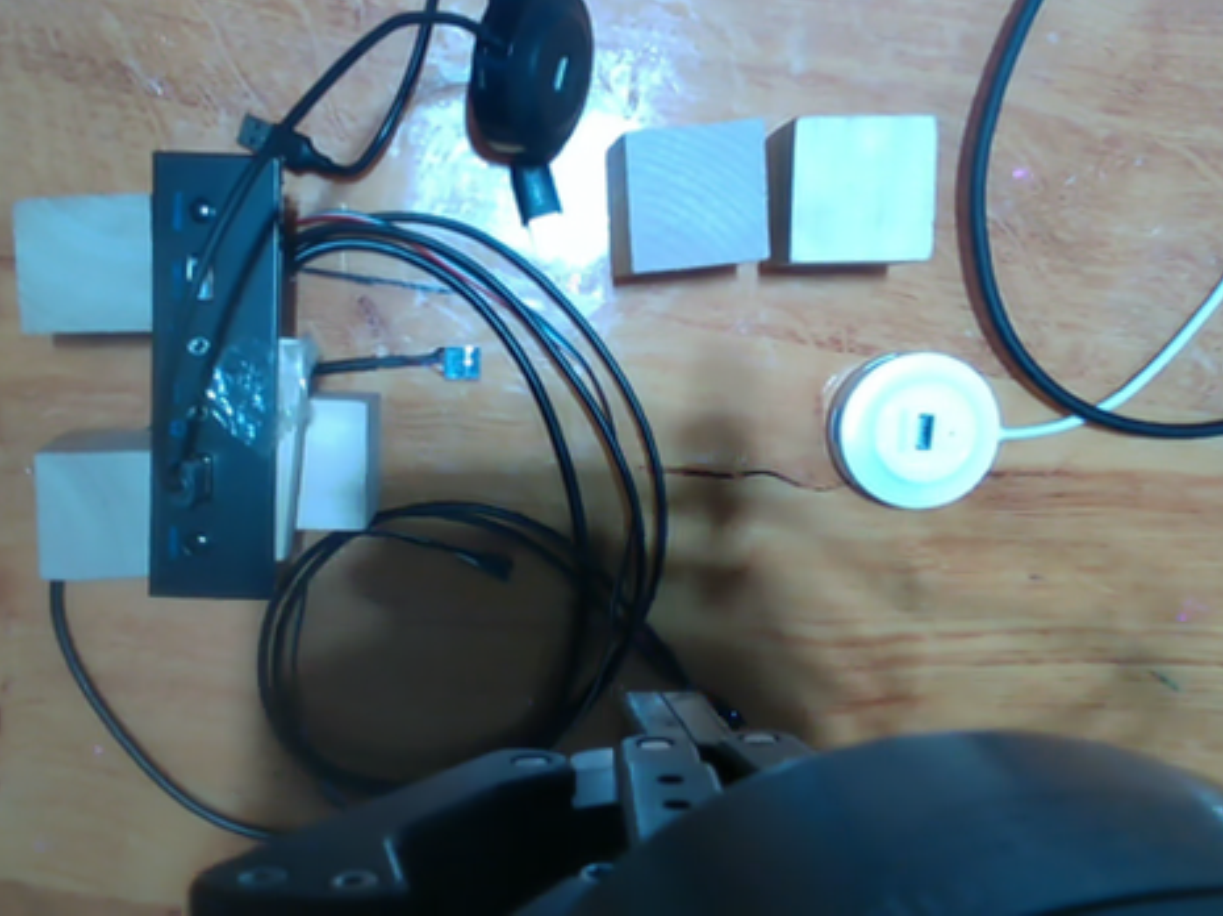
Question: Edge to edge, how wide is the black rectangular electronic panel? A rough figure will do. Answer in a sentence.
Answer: It measures about 4cm.

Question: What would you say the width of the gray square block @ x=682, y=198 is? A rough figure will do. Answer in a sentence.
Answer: I'd estimate 6cm.

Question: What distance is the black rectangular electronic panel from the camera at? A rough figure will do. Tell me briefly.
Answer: About 39cm from the camera.

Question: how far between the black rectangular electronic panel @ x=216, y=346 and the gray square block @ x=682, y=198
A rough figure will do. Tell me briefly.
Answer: Best guess: 17cm.

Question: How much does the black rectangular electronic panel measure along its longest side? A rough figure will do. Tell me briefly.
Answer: around 14cm

